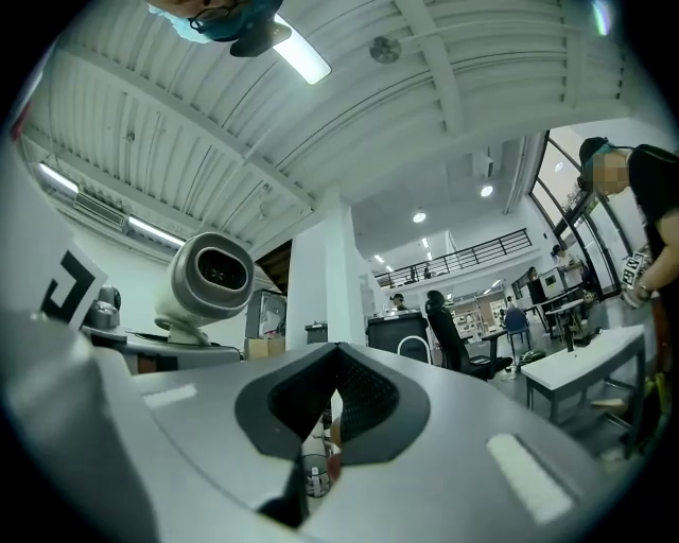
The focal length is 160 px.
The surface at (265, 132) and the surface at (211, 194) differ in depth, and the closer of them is the surface at (265, 132).
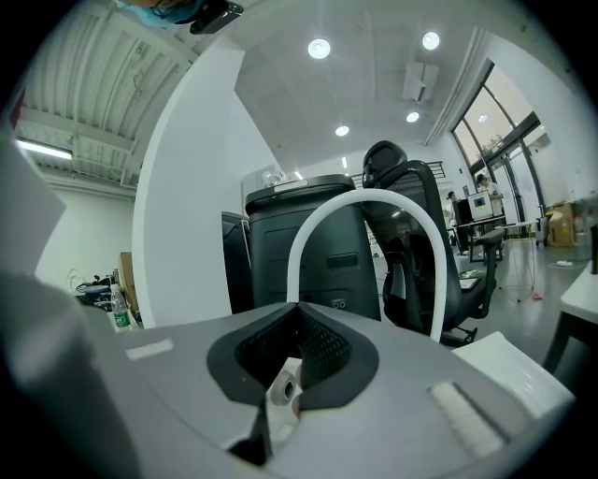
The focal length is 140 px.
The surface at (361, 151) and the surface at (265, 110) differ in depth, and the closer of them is the surface at (265, 110).
